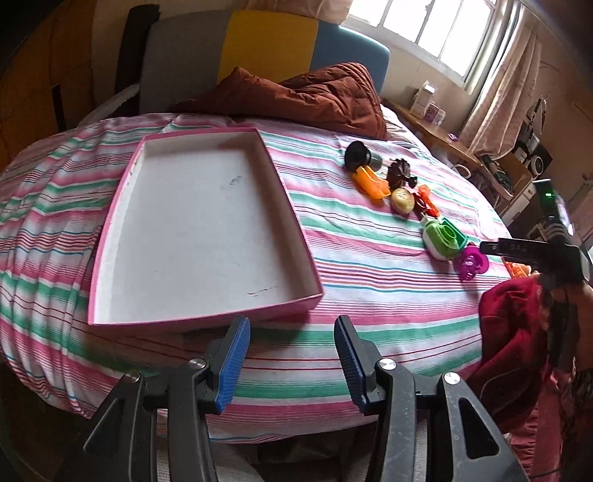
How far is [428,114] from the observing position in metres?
0.980

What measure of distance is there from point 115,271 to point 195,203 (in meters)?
0.116

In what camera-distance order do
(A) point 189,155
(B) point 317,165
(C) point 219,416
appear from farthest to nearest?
(B) point 317,165, (A) point 189,155, (C) point 219,416

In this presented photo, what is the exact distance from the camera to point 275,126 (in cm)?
41.2

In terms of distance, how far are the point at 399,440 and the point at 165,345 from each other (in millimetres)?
169

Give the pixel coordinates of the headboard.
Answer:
(267,45)

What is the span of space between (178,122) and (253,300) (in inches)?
15.91

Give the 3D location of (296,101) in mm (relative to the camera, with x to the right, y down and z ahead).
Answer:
(10, -327, 392)

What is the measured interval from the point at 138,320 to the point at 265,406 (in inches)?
4.82

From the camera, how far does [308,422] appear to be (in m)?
0.147

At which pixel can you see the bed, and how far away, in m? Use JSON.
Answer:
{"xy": [371, 267], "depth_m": 0.245}

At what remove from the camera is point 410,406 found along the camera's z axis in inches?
2.05

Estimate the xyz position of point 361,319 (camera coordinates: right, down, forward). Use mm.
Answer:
(65, 57, 201)

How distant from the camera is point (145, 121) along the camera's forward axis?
0.353m

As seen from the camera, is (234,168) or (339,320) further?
(234,168)

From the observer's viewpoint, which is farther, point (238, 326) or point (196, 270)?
point (196, 270)

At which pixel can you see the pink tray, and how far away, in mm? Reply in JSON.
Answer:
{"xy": [208, 319], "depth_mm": 143}

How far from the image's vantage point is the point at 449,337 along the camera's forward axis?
213 mm

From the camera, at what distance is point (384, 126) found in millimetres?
521

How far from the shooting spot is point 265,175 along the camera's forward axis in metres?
0.281
